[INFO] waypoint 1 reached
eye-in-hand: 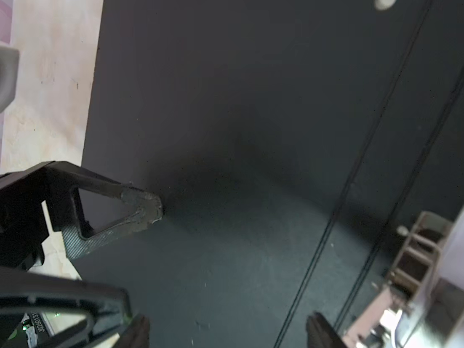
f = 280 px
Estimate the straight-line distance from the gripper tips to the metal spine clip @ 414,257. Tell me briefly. Around 7.5 cm to the metal spine clip @ 414,257.
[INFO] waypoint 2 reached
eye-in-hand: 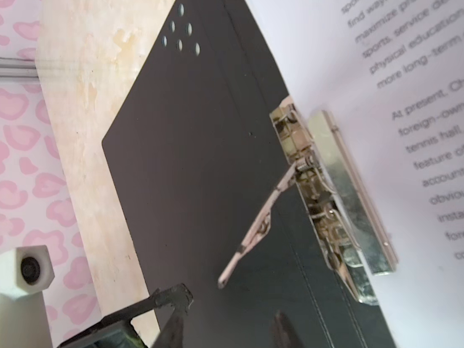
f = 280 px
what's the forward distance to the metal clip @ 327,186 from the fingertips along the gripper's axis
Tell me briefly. Roughly 5.3 cm ahead of the tips.
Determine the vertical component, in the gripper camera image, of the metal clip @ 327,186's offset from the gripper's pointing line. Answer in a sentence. That's 2.1 cm up, gripper frame.
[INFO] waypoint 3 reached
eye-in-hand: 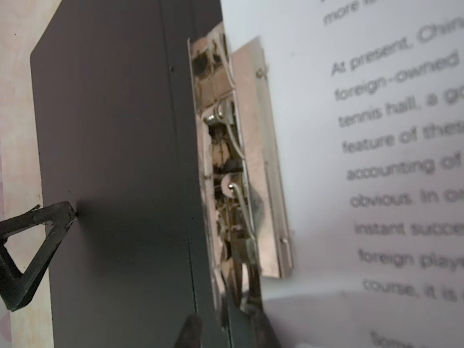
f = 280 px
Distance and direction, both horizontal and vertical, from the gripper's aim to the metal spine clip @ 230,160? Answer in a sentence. Jog 0.3 cm right and 4.6 cm up.
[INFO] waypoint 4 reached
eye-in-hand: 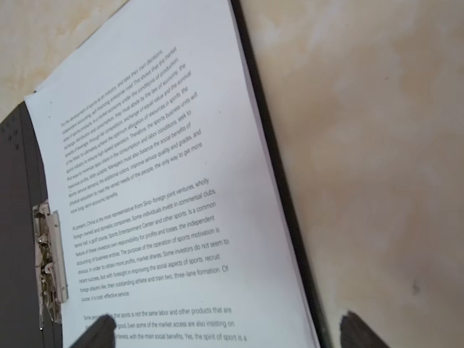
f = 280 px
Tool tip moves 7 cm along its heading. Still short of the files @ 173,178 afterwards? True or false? true
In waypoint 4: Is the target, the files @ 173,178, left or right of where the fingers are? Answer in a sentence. I'd say left.
